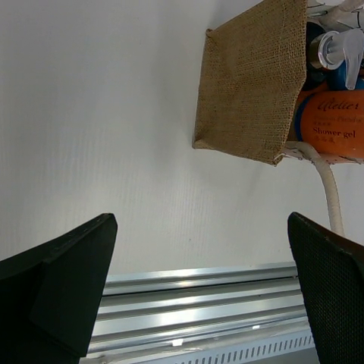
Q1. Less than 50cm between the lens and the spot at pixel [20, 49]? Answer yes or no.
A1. yes

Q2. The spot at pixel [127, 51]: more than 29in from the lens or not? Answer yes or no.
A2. no

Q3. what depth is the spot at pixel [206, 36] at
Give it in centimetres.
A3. 34.4cm

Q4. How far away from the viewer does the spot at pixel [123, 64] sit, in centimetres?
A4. 32.1cm

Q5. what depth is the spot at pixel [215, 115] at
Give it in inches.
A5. 13.0in

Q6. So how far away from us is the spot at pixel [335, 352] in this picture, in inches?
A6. 3.7in

